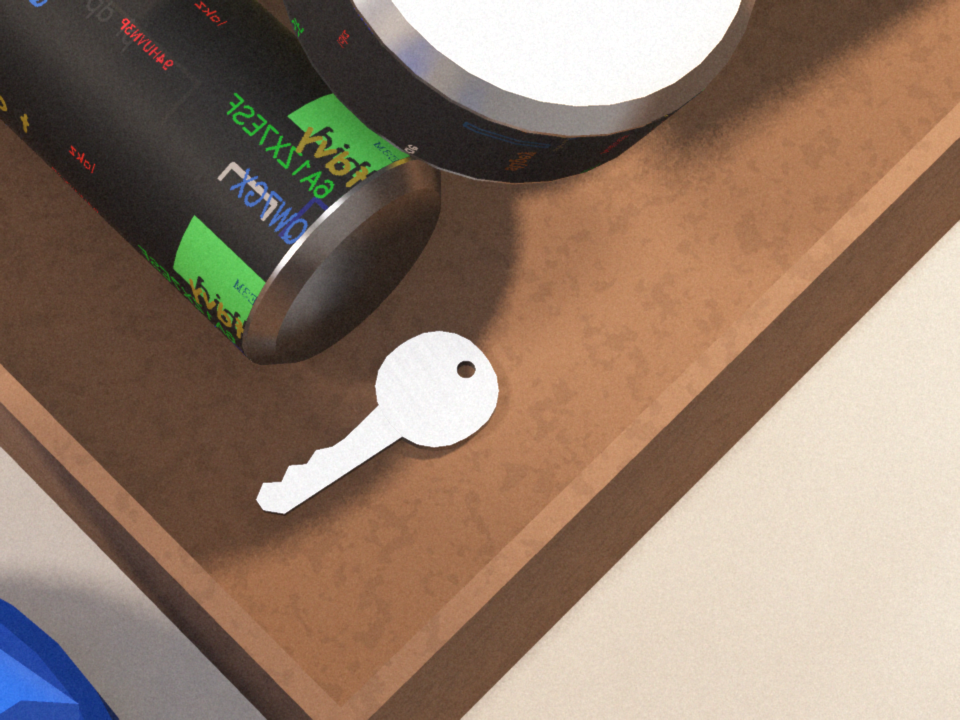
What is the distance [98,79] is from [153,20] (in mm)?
15

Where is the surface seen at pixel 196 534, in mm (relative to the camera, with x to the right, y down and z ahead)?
(-57, 35, 420)

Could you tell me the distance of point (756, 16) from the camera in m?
0.46

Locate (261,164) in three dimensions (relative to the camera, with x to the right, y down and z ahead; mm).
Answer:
(-41, -36, 391)

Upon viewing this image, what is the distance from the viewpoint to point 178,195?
1.297 feet

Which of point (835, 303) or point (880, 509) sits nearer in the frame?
point (835, 303)

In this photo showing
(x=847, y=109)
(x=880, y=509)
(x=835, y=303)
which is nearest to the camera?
(x=835, y=303)

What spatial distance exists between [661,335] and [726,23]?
8.2 centimetres

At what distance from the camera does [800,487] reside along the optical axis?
16.83 inches

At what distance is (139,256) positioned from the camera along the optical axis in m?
0.44

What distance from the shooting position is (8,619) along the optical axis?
38.3 centimetres

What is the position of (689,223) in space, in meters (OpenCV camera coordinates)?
(0.044, -0.029, 0.445)

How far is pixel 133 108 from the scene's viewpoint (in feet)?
1.30

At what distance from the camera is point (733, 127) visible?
1.485 feet

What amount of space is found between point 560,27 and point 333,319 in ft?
0.28

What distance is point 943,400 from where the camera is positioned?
1.425ft

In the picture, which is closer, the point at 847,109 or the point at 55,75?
the point at 55,75

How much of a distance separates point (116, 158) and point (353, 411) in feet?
0.23

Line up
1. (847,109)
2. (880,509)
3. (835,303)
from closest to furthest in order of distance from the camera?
(835,303), (880,509), (847,109)

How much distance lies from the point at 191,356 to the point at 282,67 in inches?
2.64

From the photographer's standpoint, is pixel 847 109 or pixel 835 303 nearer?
pixel 835 303

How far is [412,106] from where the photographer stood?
0.36 meters

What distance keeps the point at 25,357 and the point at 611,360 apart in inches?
4.75
